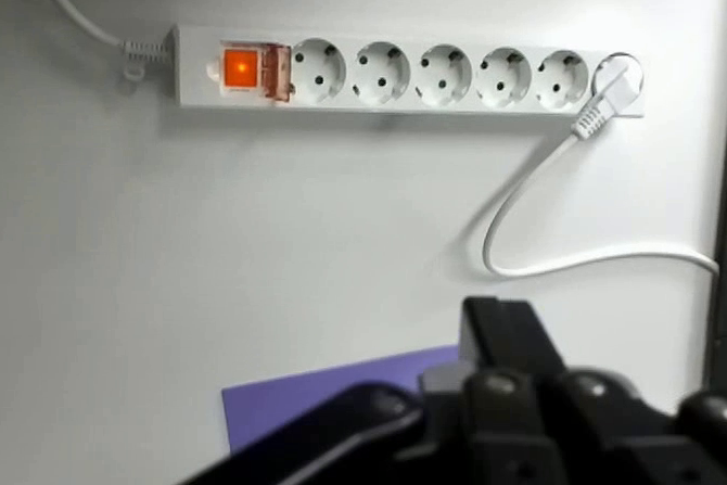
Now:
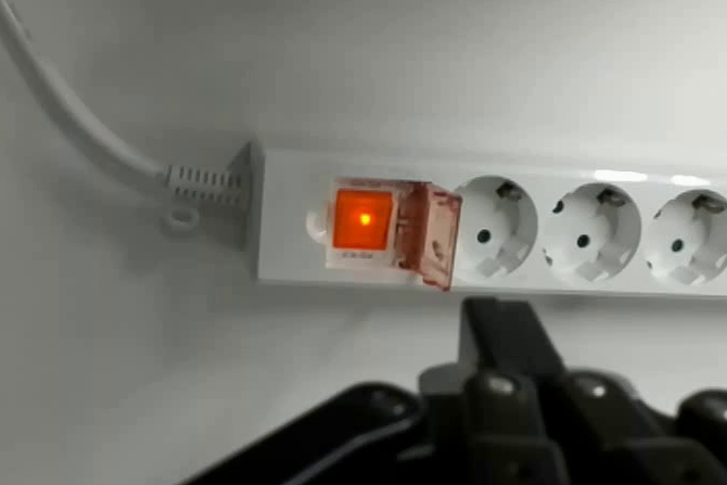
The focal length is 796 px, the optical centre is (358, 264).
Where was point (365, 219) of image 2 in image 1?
[242, 68]
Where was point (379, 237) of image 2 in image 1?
[251, 78]
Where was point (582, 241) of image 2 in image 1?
[381, 82]
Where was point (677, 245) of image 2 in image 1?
[442, 84]
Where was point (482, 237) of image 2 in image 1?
[318, 80]
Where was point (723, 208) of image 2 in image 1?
[462, 57]
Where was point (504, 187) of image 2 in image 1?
[328, 48]
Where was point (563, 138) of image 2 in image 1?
[369, 19]
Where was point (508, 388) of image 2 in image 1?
on the gripper
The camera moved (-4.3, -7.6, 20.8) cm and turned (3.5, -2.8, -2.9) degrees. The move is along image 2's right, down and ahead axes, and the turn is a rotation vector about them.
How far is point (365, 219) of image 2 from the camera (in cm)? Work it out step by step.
In image 1: (242, 68)
Lens distortion: small
With the camera's turn undone = (242, 68) rotated by (-3.5, 2.8, 2.9) degrees = (291, 115)
Shift in y = 115 - 219 = -104 px
Pixels from centre = 115 - 264 = -149 px
Depth = (focal length · move down - pixels from centre · move ahead) / shift = (796 · (-7.6) - (-149) · 20.8) / (-104) = (-6049.6 - (-3099.2)) / (-104) = -2950.4 / (-104) = 28.4 cm
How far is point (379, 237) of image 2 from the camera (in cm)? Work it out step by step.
In image 1: (251, 78)
Lens distortion: small
With the camera's turn undone = (251, 78) rotated by (-3.5, 2.8, 2.9) degrees = (300, 125)
Shift in y = 125 - 237 = -112 px
Pixels from centre = 125 - 264 = -139 px
Depth = (focal length · move down - pixels from centre · move ahead) / shift = (796 · (-7.6) - (-139) · 20.8) / (-112) = (-6049.6 - (-2891.2)) / (-112) = -3158.4 / (-112) = 28.2 cm
